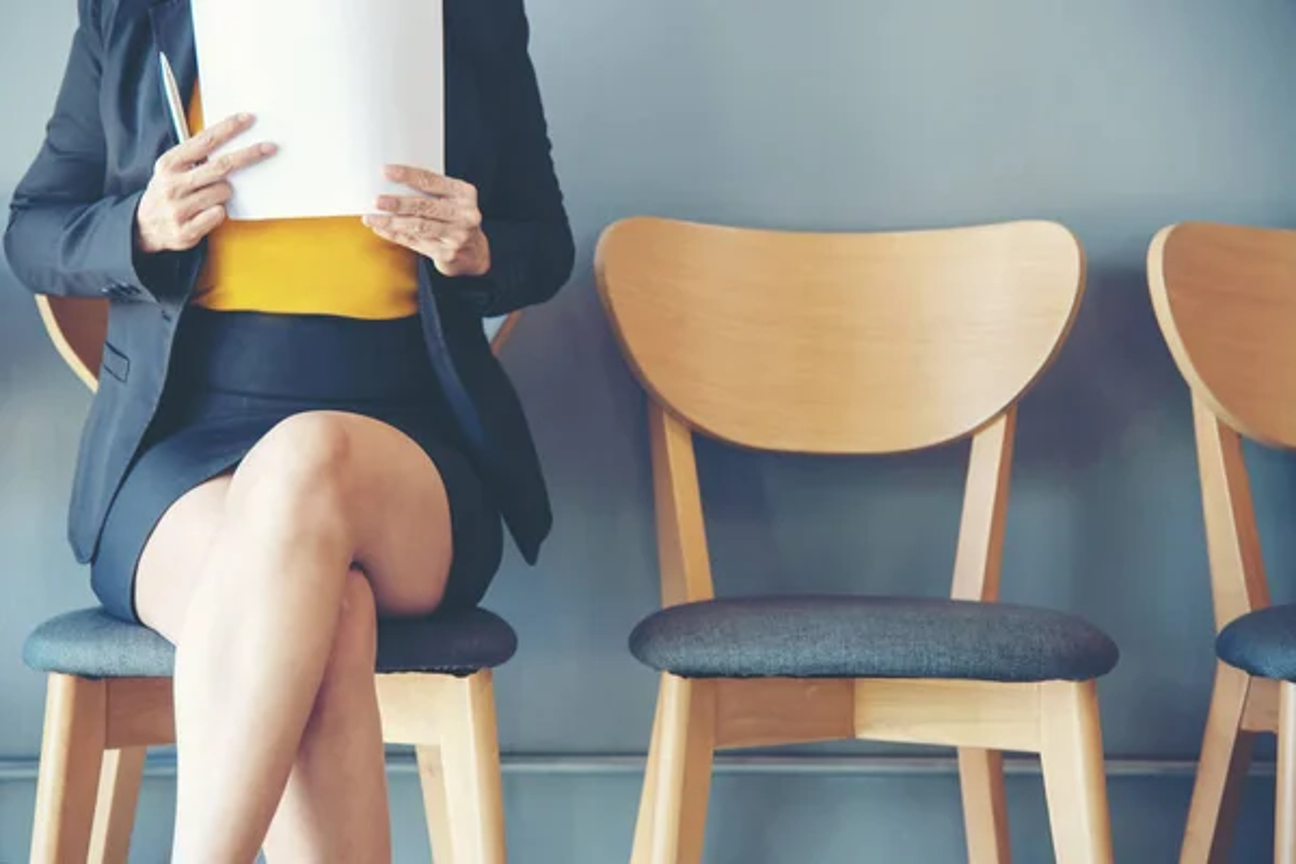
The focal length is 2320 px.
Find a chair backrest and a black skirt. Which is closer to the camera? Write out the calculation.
Chair backrest: pixel (834, 353), depth ≈ 252.8 cm
Black skirt: pixel (273, 389), depth ≈ 207.8 cm
Compare the depths: 207.8 < 252.8
Closer to the camera: black skirt
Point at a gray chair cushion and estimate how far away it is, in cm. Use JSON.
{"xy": [158, 657], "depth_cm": 200.6}
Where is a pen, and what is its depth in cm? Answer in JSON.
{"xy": [173, 100], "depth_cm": 199.5}
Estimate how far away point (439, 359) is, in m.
2.115
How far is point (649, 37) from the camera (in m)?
2.723
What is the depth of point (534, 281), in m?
2.217
